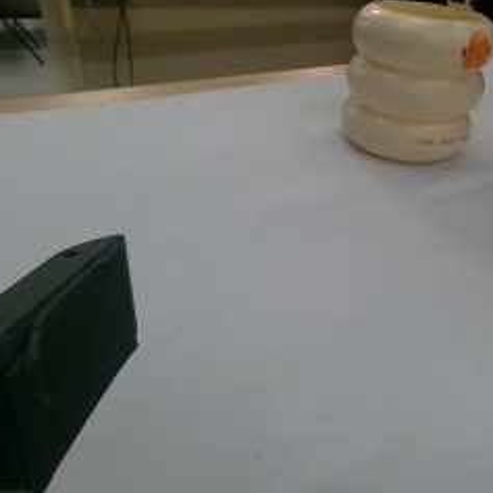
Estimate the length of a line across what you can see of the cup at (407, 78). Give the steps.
Real span ≈ 9.7 cm
Edge pixels: (348, 70), (484, 89)
Span in the image = √((484 − 348)² + (89 − 70)²) = 137 px
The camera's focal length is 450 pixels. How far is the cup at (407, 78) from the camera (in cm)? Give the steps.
Depth = focal length × real span / span in the image = 450 × 9.7 / 137 = 31.9 cm
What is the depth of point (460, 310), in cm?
20.9
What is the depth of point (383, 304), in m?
0.21
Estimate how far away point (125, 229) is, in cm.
23.8
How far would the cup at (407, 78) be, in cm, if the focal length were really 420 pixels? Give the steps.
Depth = focal length × real span / span in the image = 420 × 9.7 / 137 = 29.7 cm
